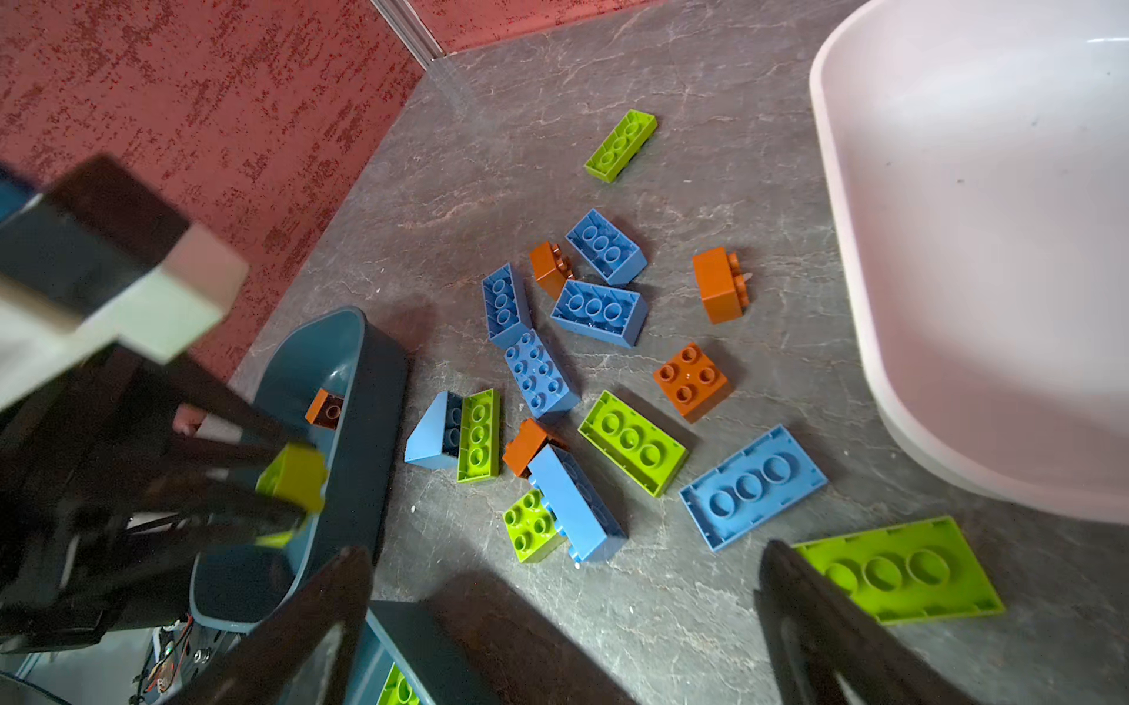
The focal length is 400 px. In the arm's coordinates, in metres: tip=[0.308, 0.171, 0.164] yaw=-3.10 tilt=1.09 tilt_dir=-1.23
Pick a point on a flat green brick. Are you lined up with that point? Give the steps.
Flat green brick: pixel (897, 570)
Going straight down, the gripper lands at: (698, 582)
Error right in the image ≈ 0.084 m
Error up in the image ≈ 0.003 m
Image right, in the arm's axes = (cos(yaw), sin(yaw)) = (cos(-3.10), sin(-3.10)) = (-0.999, -0.042)
Image up, in the arm's axes = (-sin(yaw), cos(yaw)) = (0.042, -0.999)
Move = error right · image right + error up · image up = 0.084 · (-0.999, -0.042) + 0.003 · (0.042, -0.999) = (-0.084, -0.007) m
New position = tip + move = (0.308, 0.171) + (-0.084, -0.007) = (0.224, 0.164) m
Distance to move = √((-0.084)² + (-0.007)²) = 0.084 m
Lined up (within 0.02 m)? 0.084 ≥ 0.02, so no
